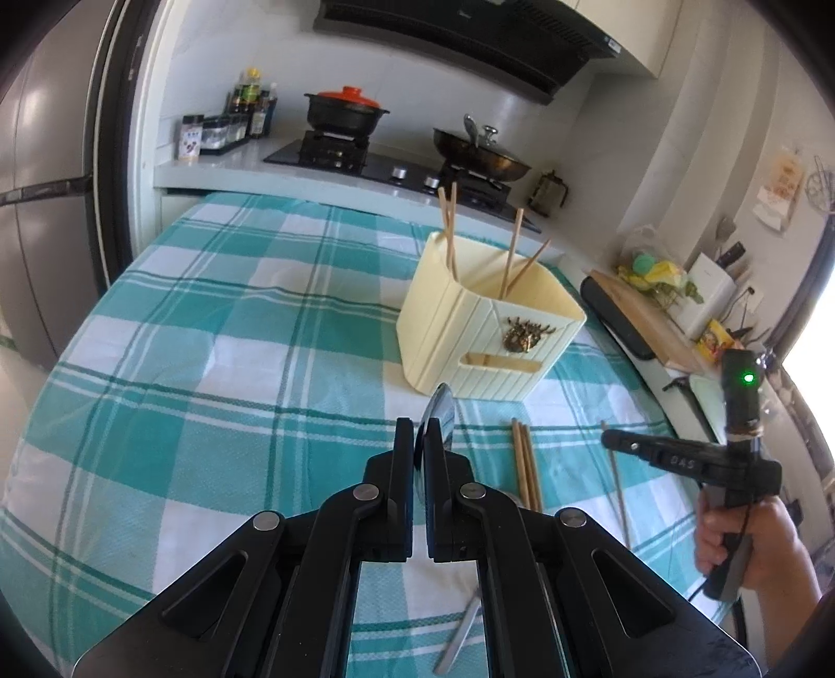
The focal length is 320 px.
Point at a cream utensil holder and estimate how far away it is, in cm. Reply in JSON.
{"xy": [453, 328], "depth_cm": 27.0}
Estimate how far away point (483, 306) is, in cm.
25.4
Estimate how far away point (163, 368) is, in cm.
23.2
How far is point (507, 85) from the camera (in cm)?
88.6
